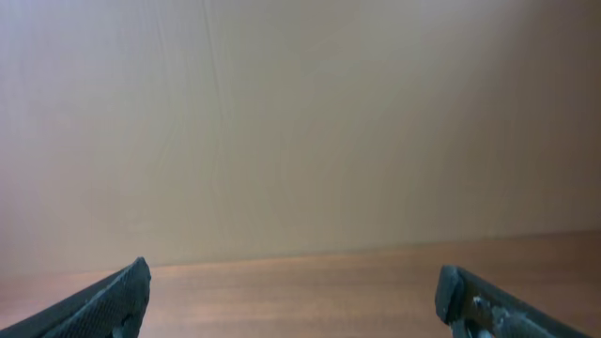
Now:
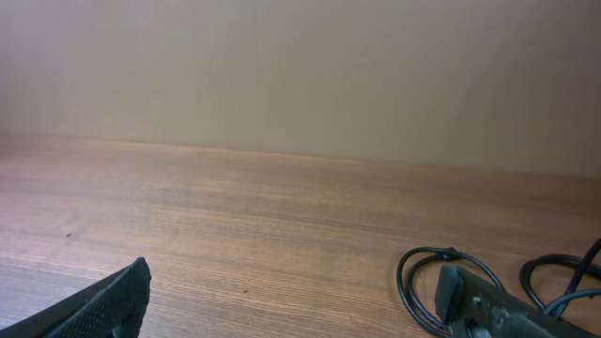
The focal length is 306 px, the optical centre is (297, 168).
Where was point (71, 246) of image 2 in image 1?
out of view
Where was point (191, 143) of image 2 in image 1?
[179, 261]
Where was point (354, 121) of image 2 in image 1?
[334, 217]
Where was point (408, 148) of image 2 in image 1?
[391, 233]
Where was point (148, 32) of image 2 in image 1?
[128, 167]
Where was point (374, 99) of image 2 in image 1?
[348, 195]
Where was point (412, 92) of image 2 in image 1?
[381, 183]
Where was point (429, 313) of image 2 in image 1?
out of view
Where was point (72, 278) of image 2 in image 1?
out of view
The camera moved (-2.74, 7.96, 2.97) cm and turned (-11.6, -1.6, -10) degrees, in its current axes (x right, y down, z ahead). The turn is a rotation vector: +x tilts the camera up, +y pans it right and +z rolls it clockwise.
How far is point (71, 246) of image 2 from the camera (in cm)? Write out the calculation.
Match in image 1: out of view, so can't triangulate
Estimated depth ≈ 38.2 cm
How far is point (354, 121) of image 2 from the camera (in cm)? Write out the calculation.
Match in image 1: (334, 217)
Lens distortion: small
Without the rotation = (334, 217) rotated by (11.6, 1.6, 10) degrees = (338, 161)
Disparity in y = 161 - 121 = 40 px
Pixels from centre = 161 - 168 = -7 px
Depth = (focal length × move down - pixels from centre × move ahead) / disparity = (306 × 7.96 - (-7) × 2.97) / 40 = (2435.76 - (-20.79)) / 40 = 2456.55 / 40 = 61.4 cm
